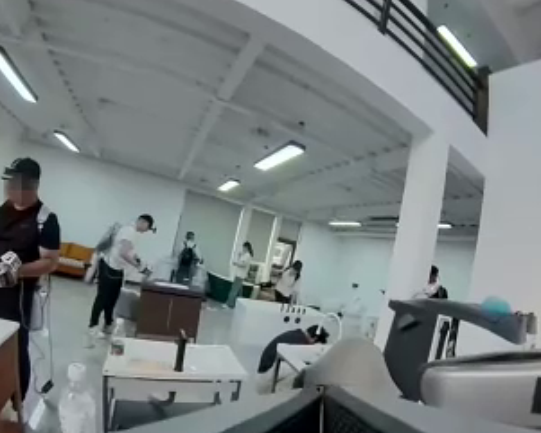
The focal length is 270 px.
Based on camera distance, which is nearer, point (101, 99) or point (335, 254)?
point (101, 99)

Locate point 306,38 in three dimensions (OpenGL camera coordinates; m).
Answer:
(0.168, 1.017, -1.421)

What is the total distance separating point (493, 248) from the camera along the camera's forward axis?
6.287ft

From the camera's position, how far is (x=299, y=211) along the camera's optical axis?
506.7cm

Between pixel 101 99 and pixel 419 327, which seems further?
pixel 101 99

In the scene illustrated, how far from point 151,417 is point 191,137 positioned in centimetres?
352.5

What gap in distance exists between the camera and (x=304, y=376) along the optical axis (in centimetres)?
109.8

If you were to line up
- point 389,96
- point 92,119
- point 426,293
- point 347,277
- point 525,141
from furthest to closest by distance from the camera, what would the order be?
1. point 347,277
2. point 92,119
3. point 525,141
4. point 389,96
5. point 426,293

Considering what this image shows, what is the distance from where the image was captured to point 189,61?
2.267m

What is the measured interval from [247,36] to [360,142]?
1690mm

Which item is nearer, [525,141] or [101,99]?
[525,141]

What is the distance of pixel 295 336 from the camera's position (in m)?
2.597

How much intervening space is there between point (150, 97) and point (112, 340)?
280.5 centimetres

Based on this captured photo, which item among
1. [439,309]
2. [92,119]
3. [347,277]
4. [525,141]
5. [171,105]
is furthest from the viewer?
[347,277]

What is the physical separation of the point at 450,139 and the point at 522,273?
132.2cm

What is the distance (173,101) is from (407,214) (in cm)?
276.3

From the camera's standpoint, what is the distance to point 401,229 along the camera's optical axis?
1.898m

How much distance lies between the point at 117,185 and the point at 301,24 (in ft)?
16.162

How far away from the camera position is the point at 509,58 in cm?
287.7

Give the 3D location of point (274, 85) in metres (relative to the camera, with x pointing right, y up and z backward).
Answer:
(0.005, 1.172, -2.357)

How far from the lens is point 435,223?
1813 millimetres

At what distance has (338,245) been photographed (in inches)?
200.69

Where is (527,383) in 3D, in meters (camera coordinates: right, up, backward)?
(0.119, -0.077, -0.076)
